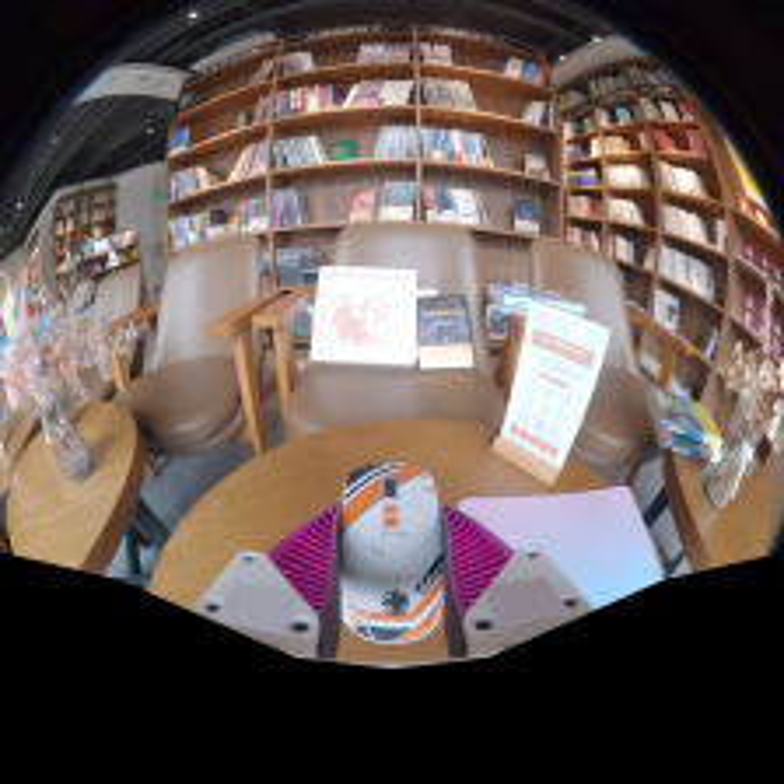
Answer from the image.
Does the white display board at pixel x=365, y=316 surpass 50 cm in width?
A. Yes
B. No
B
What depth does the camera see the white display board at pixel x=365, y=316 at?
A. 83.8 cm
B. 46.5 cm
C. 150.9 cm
A
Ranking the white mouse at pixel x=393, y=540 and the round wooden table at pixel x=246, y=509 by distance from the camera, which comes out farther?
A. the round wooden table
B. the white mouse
A
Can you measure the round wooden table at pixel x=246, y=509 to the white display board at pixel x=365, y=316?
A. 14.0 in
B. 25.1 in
B
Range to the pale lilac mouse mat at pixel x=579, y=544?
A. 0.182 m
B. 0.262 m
B
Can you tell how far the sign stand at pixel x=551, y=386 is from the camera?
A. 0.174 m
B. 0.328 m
B
